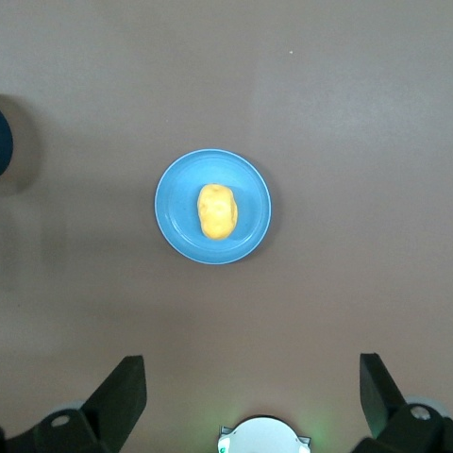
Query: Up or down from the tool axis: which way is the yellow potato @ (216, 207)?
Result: Go up.
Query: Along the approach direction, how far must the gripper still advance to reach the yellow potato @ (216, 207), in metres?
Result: 0.429 m forward.
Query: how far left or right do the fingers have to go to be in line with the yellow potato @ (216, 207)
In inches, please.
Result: That's 3.2 in left.
